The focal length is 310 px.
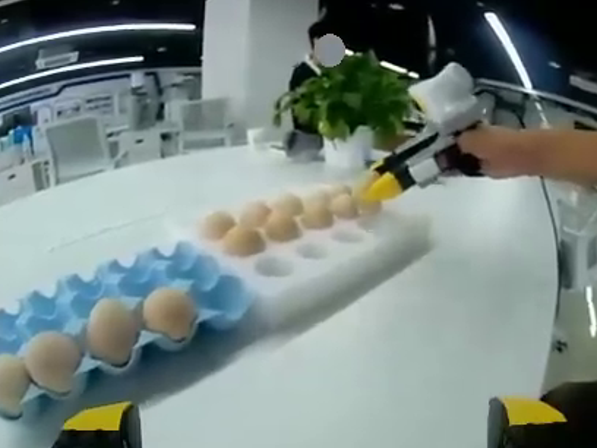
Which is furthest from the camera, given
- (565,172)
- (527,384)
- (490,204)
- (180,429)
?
(490,204)

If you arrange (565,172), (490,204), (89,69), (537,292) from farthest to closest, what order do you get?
(89,69) > (490,204) > (537,292) > (565,172)

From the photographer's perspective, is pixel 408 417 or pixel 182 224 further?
pixel 182 224

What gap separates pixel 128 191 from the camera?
665 millimetres

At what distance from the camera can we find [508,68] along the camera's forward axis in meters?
3.979

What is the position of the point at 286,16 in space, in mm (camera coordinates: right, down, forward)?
(-163, -2448, 3057)

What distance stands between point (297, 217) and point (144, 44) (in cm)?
626.4

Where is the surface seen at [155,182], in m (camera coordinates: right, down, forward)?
(-0.361, -0.113, 0.726)

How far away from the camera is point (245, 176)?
0.757m

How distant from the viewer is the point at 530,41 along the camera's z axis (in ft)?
10.374

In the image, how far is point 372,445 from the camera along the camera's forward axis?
0.148 m

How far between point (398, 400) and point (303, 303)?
4.64 inches

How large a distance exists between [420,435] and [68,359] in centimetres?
23.2

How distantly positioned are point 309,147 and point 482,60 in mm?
5157

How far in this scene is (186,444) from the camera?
14.3cm

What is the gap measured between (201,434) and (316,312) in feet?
0.496

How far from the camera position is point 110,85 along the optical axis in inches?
189.03

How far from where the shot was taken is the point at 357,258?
317 millimetres

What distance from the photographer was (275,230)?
0.336 m

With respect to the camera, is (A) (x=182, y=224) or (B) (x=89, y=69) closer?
(A) (x=182, y=224)

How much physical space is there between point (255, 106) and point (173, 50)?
10.943 ft

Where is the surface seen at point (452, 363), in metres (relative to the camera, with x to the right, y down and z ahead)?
(0.125, 0.109, 0.208)

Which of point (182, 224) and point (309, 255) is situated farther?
point (182, 224)
